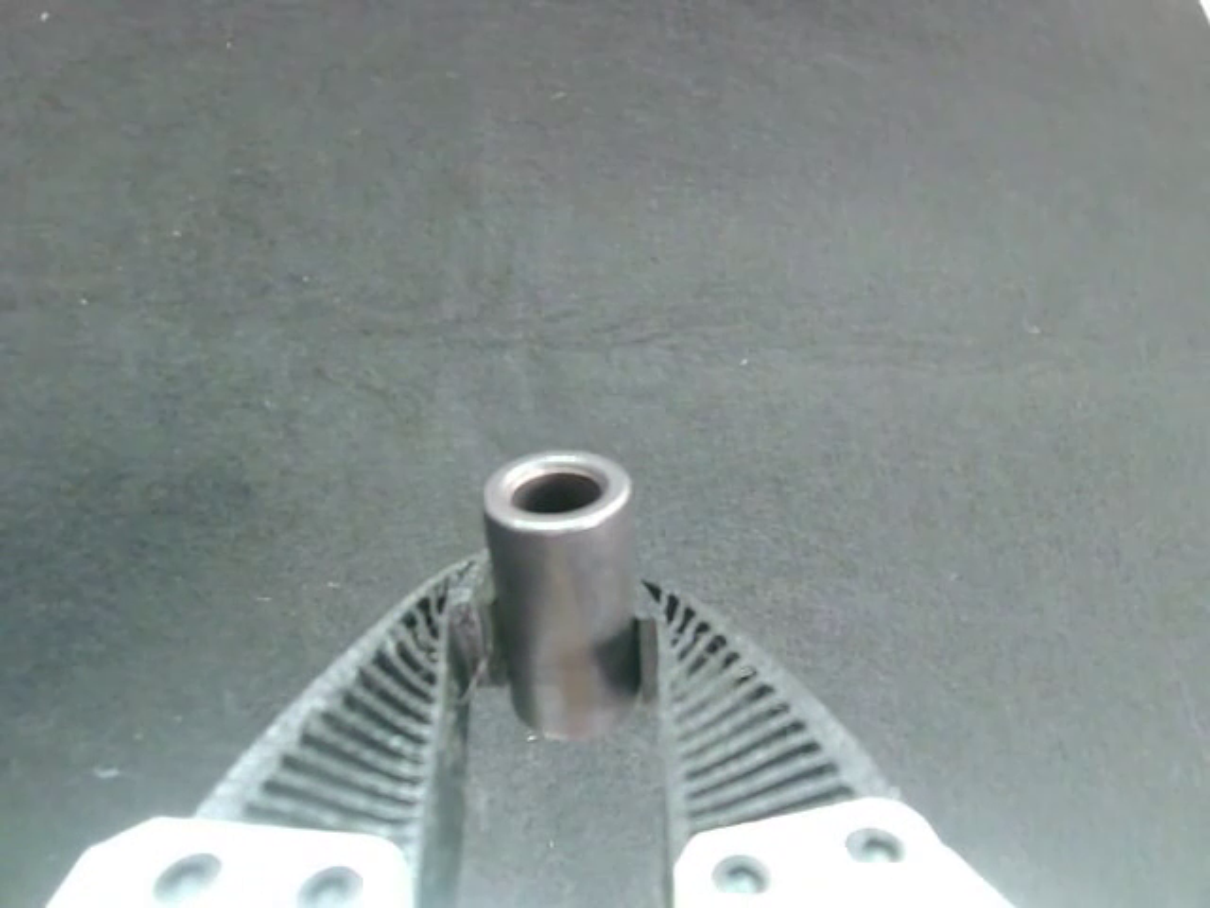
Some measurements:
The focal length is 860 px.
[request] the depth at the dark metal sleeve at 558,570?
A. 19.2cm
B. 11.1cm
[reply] B.
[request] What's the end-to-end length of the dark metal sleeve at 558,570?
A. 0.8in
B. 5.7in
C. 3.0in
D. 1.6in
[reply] D.
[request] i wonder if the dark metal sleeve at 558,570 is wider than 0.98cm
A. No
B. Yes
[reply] B.
